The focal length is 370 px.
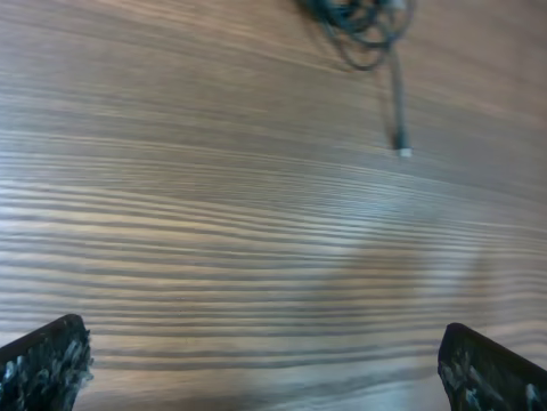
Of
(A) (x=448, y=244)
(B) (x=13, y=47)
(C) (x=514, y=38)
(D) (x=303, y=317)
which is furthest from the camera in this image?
(C) (x=514, y=38)

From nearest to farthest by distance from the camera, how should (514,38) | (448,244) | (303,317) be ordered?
(303,317) < (448,244) < (514,38)

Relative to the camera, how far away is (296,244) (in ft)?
0.960

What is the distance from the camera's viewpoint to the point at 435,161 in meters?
0.362

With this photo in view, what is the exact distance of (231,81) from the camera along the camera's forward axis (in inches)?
10.92

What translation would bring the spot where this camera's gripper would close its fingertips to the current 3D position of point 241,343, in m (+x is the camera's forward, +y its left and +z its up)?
(0.173, 0.022, -0.066)

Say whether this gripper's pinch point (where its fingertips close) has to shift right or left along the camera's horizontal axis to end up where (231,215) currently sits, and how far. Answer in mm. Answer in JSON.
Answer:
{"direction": "left", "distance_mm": 28}

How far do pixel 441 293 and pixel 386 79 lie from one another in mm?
209

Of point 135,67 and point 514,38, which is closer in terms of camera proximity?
point 135,67

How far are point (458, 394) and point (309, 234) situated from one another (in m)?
0.212

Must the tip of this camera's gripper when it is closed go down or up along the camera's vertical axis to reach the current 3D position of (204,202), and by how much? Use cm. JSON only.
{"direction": "up", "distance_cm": 3.6}

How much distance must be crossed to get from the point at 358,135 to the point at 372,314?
0.510 feet

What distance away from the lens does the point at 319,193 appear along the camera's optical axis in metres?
0.304

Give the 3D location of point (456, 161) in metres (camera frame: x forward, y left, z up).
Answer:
(0.374, -0.184, 0.044)

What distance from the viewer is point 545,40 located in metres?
0.454

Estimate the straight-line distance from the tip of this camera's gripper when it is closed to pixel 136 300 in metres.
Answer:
0.172

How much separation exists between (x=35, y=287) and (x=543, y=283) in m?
0.498

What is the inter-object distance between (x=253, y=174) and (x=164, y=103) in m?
0.081

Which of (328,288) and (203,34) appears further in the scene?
(328,288)

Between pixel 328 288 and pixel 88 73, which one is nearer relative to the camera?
pixel 88 73

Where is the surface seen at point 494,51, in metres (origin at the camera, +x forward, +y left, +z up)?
(0.411, -0.245, 0.170)

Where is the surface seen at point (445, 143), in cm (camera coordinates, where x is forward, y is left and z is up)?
(36.9, -17.1, 6.2)

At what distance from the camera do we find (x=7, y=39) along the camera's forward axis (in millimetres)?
218

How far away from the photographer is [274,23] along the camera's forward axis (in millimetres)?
296

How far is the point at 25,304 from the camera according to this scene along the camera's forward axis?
215 millimetres

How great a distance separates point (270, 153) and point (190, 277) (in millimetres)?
111

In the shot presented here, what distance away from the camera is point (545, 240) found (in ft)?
1.407
